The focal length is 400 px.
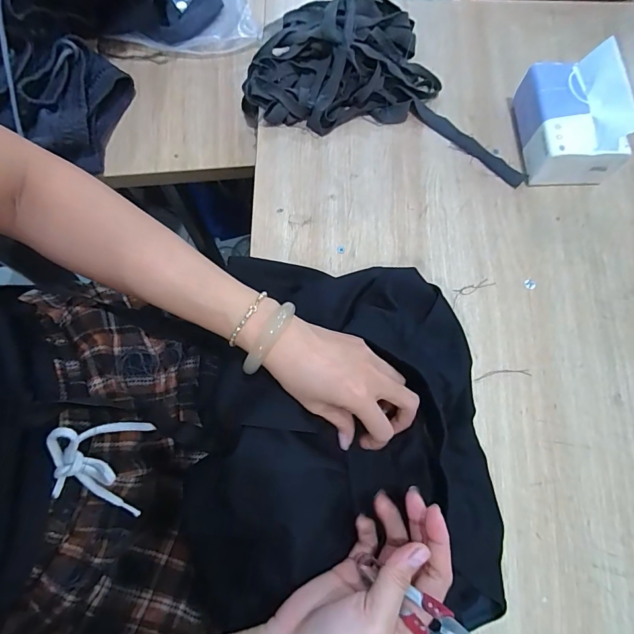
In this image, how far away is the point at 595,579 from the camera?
0.352 m

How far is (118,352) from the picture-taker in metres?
0.378

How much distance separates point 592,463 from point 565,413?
0.161 ft

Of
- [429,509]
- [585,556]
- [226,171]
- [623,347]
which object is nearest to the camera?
[429,509]

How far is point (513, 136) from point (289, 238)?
289 millimetres

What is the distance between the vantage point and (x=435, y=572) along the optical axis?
273mm

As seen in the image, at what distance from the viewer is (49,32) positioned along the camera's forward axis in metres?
0.476

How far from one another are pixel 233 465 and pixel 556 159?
0.449 m

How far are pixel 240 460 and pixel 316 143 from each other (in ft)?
1.174

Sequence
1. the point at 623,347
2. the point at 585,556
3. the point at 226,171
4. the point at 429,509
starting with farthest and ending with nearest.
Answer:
the point at 226,171
the point at 623,347
the point at 585,556
the point at 429,509

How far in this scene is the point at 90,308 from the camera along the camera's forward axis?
0.369 m

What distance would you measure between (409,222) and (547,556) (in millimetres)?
349

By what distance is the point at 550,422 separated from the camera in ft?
1.276

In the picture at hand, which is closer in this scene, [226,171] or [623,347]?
[623,347]

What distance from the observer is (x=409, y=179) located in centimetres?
45.6

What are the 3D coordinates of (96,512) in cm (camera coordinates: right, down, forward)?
(-17.9, 15.9, 31.5)

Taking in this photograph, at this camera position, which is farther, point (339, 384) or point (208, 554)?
point (208, 554)

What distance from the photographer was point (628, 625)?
344mm

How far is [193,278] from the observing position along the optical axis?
0.310 meters

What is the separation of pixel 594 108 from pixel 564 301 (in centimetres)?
19.8

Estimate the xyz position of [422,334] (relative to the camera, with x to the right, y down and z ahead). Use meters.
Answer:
(0.099, 0.017, 0.373)

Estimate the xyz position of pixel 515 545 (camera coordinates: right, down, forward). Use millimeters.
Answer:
(179, 207, 358)

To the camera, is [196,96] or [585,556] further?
[196,96]
